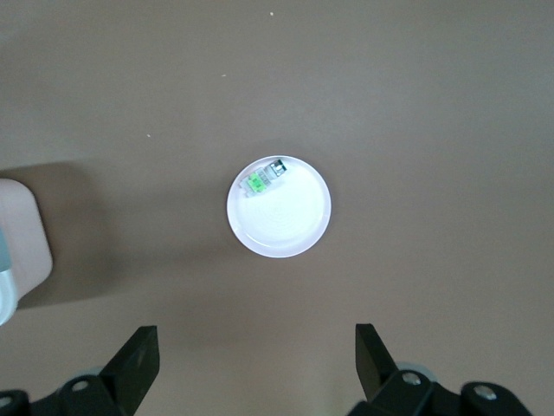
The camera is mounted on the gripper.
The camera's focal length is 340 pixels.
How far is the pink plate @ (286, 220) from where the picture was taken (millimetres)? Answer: It's roughly 617 millimetres from the lens.
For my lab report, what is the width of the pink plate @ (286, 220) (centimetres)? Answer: Approximately 18.7 centimetres.
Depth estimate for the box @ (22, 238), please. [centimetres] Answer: The box @ (22, 238) sits about 52.9 centimetres away.
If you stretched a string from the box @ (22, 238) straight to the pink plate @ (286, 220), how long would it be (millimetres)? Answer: Approximately 434 millimetres.
